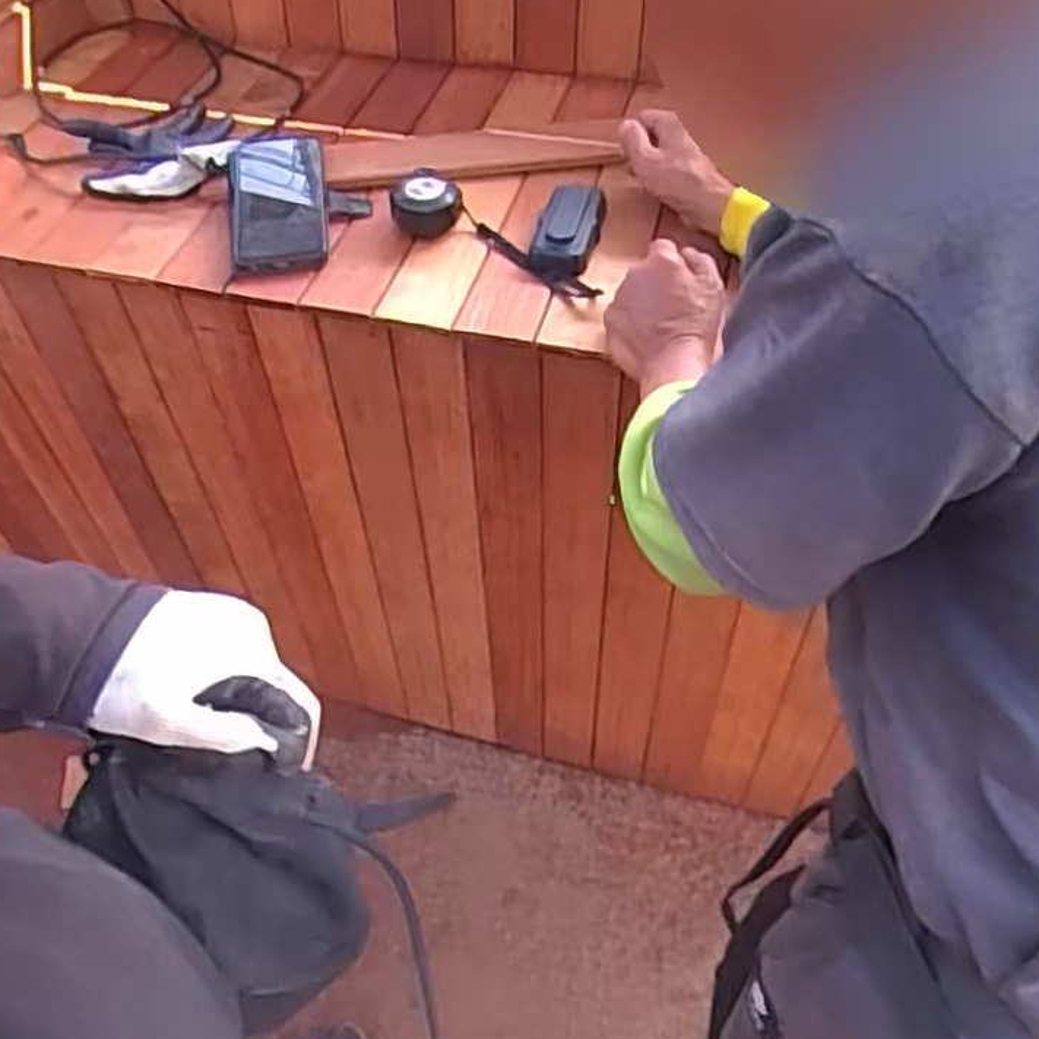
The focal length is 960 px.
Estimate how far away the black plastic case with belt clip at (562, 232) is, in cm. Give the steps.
Edge pixels: (583, 183), (551, 282)
Physical span ≈ 8.9 cm
Span in pixels = √((583 − 551)² + (282 − 183)²) = 104 px
Depth = focal length × physical span ÷ span in pixels = 960 × 8.9 ÷ 104 = 82.2 cm
